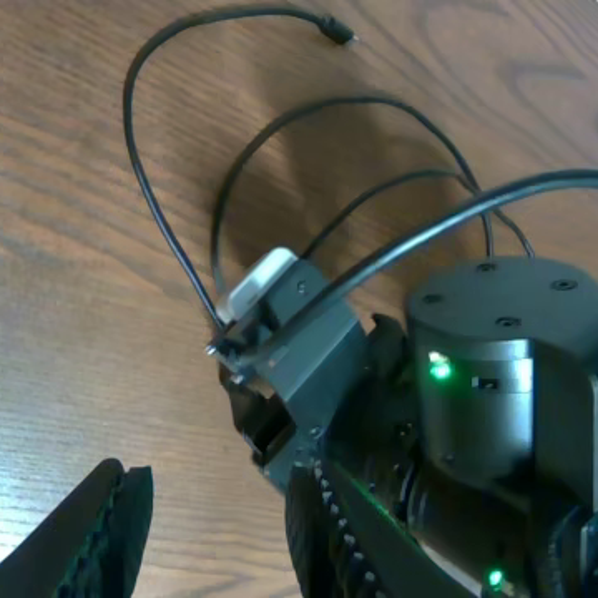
> The black plug at (336,30) closer than 26cm to the fingertips?
A) Yes
B) No
B
